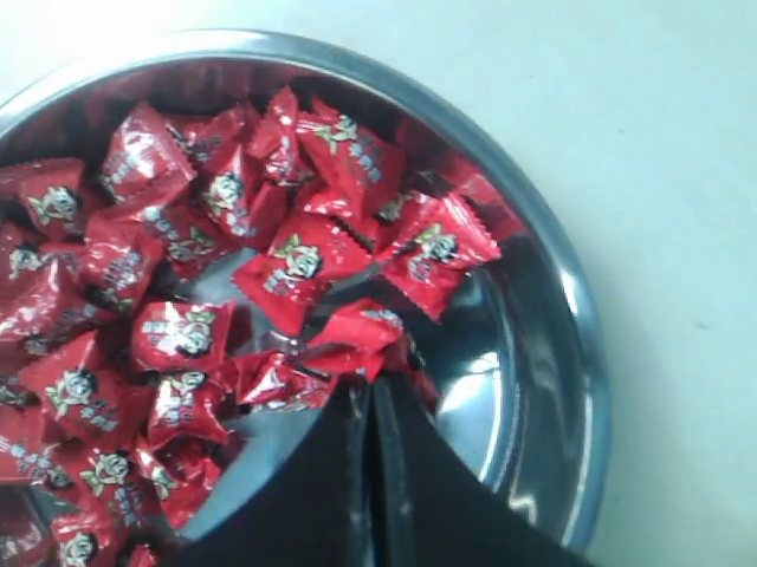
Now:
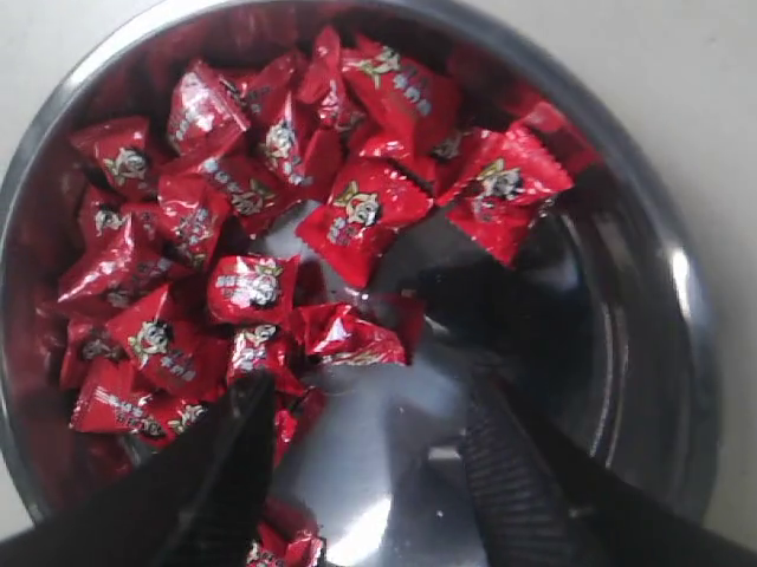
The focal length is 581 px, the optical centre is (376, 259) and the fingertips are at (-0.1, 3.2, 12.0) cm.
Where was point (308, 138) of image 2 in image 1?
[255, 192]
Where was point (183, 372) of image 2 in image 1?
[104, 423]
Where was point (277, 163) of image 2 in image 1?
[220, 213]
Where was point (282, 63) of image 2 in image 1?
[232, 115]
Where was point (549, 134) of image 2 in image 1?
[482, 204]
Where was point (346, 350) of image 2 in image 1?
[279, 399]
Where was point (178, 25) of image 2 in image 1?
[129, 69]
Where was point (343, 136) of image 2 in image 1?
[290, 191]
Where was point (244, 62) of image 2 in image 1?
[192, 109]
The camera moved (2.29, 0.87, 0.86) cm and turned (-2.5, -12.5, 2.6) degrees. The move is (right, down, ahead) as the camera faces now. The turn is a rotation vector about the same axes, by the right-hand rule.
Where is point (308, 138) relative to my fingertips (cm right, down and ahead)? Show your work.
Match in image 1: (255, 192)
Lens distortion: small
With the camera's turn undone = (255, 192) rotated by (2.5, 12.5, -2.6) degrees = (380, 170)
Shift in x = 380 − 308 = 72 px
Pixels from centre = 380 − 376 = 4 px
Depth = (focal length × move right − pixels from centre × move ahead) ÷ shift = (581 × 2.29 − 4 × 0.86) ÷ 72 = (1330.49 − 3.44) ÷ 72 = 1327.05 ÷ 72 = 18.4 cm
Right of the camera = (x − centre x) × depth ÷ focal length = (308 − 376) × 18.4 ÷ 581 = -2.2 cm
Down from the camera = (y − centre y) × depth ÷ focal length = (138 − 259) × 18.4 ÷ 581 = -3.8 cm
From the fingertips = (right, down, depth) − fingertips = (-2.2, -3.8, 18.4) − (-0.1, 3.2, 12.0) = (-2.1, -7.0, 6.4) cm
Between the fingers? no
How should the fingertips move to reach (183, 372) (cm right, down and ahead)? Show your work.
Match in image 1: (104, 423)
Lens distortion: small
With the camera's turn undone = (104, 423) rotated by (2.5, 12.5, -2.6) degrees = (255, 394)
Shift in x = 255 − 183 = 72 px
Pixels from centre = 255 − 376 = -121 px
Depth = (focal length × move right − pixels from centre × move ahead) ÷ shift = (581 × 2.29 − (-121) × 0.86) ÷ 72 = (1330.49 − (-104.06)) ÷ 72 = 1434.55 ÷ 72 = 19.9 cm
Right of the camera = (x − centre x) × depth ÷ focal length = (183 − 376) × 19.9 ÷ 581 = -6.6 cm
Down from the camera = (y − centre y) × depth ÷ focal length = (372 − 259) × 19.9 ÷ 581 = 3.9 cm
From the fingertips = (right, down, depth) − fingertips = (-6.6, 3.9, 19.9) − (-0.1, 3.2, 12.0) = (-6.5, 0.7, 7.9) cm
Between the fingers? no
